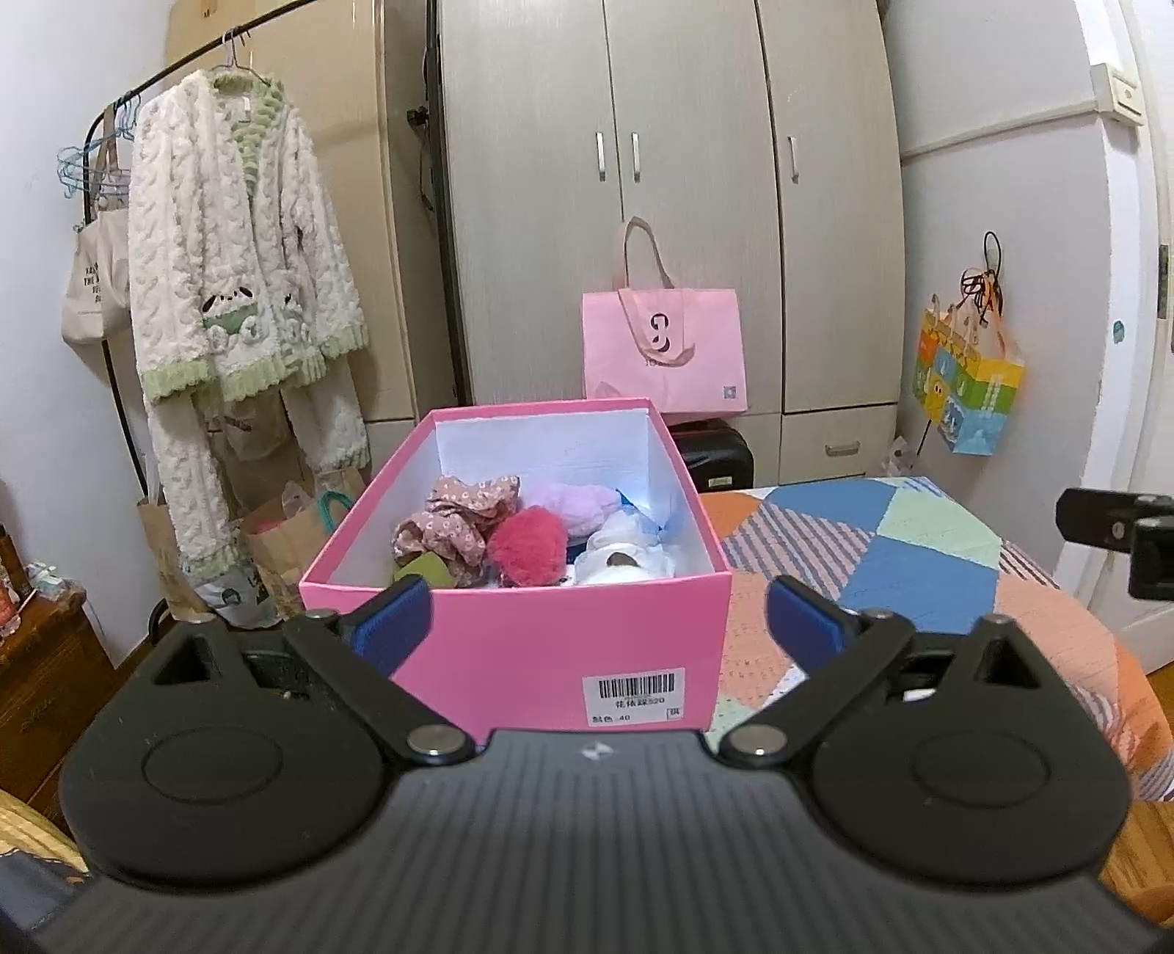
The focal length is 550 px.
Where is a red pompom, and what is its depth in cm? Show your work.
Position in the image: (527, 545)
Endpoints: (486, 547), (566, 547)
Apparent size = 566 - 486 = 80 px
Real size ≈ 5.7 cm
Depth = focal length · real size / apparent size = 550 · 5.7 / 80 = 39.2 cm
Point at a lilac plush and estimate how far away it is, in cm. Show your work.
Position in the image: (580, 507)
Endpoints: (571, 538), (574, 485)
Apparent size = √((574 - 571)² + (538 - 485)²) = 53 px
Real size ≈ 4.1 cm
Depth = focal length · real size / apparent size = 550 · 4.1 / 53 = 42.5 cm
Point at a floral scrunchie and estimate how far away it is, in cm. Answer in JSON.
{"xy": [456, 514], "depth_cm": 37.1}
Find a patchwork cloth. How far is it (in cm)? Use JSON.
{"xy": [918, 544], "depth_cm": 41.8}
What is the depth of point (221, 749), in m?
0.05
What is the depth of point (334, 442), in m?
1.19
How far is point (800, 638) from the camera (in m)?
0.12
